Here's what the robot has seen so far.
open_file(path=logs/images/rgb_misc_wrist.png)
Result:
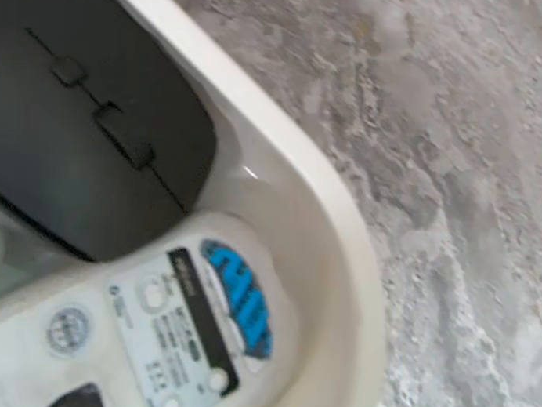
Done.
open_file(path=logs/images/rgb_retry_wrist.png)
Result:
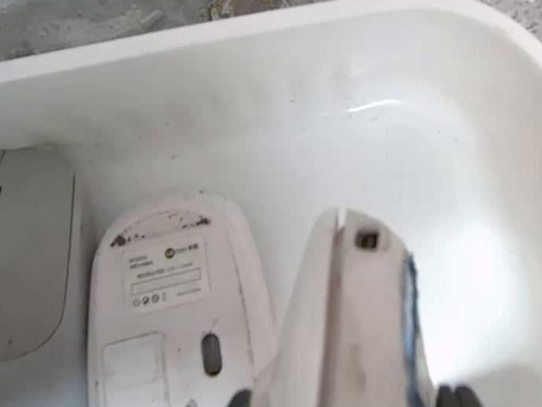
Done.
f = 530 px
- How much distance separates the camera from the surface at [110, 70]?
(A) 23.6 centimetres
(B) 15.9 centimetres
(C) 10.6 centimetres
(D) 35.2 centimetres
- (B)
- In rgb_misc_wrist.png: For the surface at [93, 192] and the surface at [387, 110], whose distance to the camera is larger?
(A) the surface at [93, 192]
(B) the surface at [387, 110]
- (B)
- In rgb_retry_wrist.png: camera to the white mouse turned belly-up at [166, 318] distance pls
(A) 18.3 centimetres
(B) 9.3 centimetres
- (A)
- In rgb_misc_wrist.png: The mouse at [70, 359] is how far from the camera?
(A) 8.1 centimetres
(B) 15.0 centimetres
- (B)
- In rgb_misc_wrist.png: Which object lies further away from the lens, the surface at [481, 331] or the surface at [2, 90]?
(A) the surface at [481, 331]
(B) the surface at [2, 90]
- (A)
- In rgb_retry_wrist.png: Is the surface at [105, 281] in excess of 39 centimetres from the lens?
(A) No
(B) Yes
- (A)
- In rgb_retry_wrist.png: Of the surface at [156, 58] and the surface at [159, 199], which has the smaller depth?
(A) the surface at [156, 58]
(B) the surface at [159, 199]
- (A)
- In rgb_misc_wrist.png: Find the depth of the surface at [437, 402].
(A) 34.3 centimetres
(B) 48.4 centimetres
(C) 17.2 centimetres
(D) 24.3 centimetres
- (C)
